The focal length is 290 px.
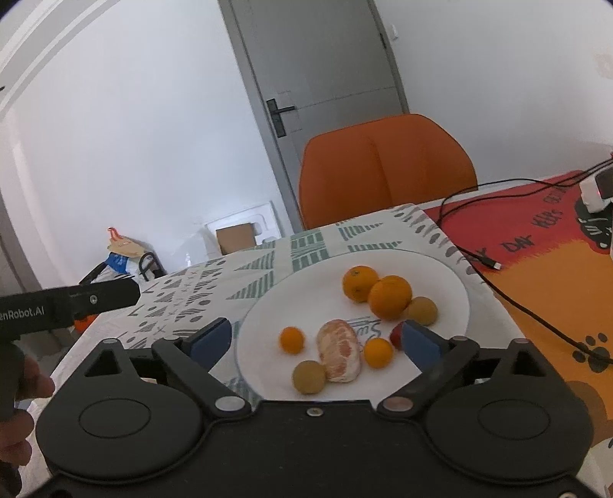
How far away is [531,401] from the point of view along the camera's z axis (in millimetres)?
46

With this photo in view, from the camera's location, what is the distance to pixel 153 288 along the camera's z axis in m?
0.522

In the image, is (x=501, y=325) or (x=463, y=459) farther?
(x=501, y=325)

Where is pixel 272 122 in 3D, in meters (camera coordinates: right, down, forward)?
(-0.244, -0.754, 1.507)

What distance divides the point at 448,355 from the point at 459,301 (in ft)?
0.496

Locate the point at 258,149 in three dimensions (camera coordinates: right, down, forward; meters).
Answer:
(-0.330, -0.608, 1.576)

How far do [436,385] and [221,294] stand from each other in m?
0.383

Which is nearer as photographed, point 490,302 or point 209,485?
point 209,485

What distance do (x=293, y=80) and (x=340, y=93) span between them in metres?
0.280

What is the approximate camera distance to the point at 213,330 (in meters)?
0.113

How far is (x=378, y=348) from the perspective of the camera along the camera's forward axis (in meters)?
0.205

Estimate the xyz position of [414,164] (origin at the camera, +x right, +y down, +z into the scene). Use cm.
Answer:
(26.7, -23.8, 71.1)

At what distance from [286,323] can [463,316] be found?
0.167m

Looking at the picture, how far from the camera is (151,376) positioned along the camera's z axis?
0.075 m

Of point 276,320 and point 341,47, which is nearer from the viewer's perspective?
point 276,320

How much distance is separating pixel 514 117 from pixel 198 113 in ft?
5.234

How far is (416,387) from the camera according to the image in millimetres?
62

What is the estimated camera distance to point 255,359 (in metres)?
0.227

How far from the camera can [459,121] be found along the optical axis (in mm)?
1001

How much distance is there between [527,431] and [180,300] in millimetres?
473

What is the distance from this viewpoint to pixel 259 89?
55.89 inches

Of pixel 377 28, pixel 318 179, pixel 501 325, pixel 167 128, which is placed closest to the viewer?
pixel 501 325

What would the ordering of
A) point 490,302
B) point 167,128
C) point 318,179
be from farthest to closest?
point 167,128
point 318,179
point 490,302
